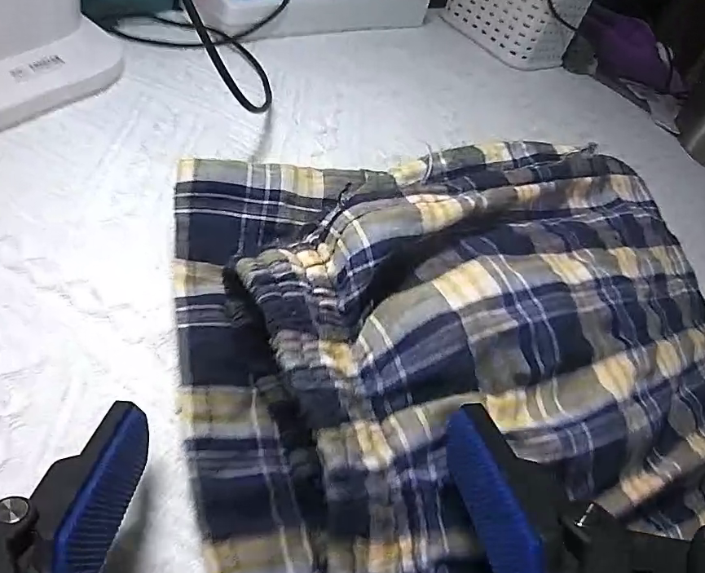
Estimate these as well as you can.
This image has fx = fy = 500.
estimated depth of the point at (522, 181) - 7.1 in
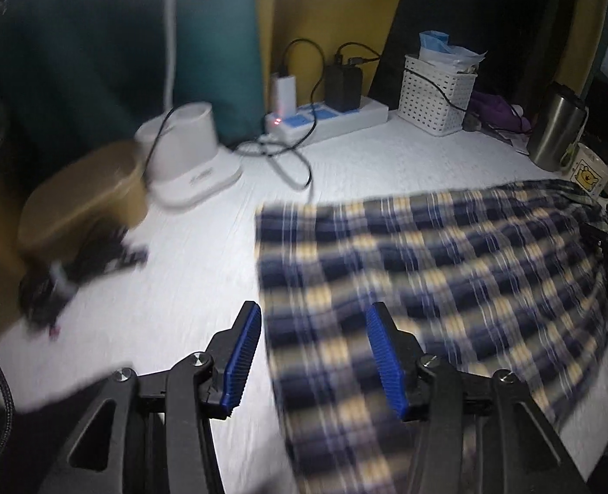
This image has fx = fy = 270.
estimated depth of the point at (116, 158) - 8.7 in
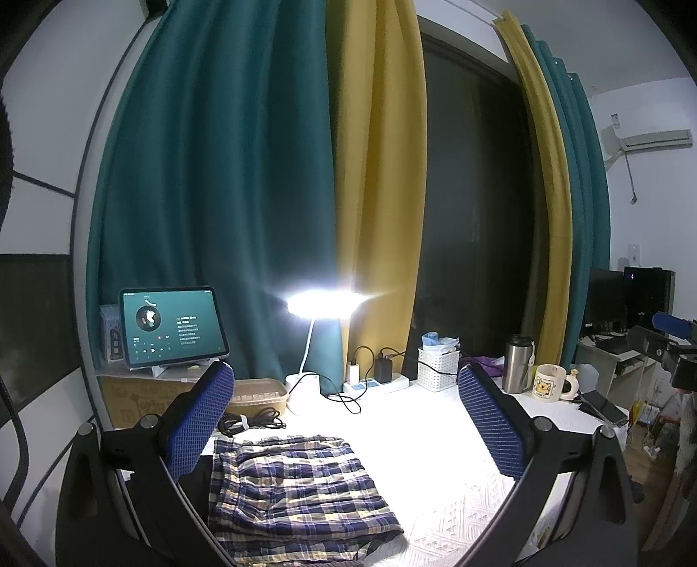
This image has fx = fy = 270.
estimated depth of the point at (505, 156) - 35.3 in
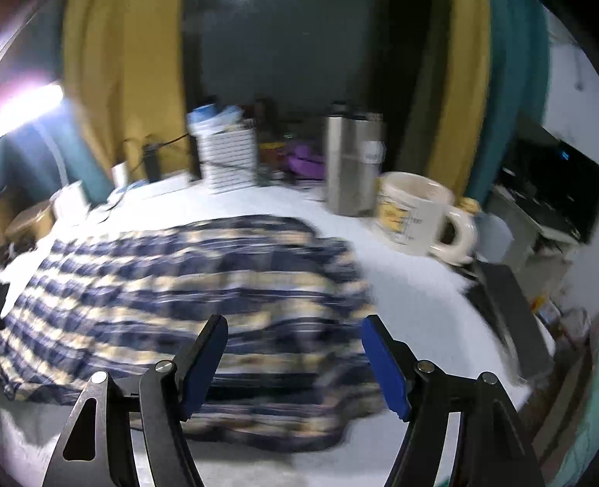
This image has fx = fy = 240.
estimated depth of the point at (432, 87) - 17.8 in
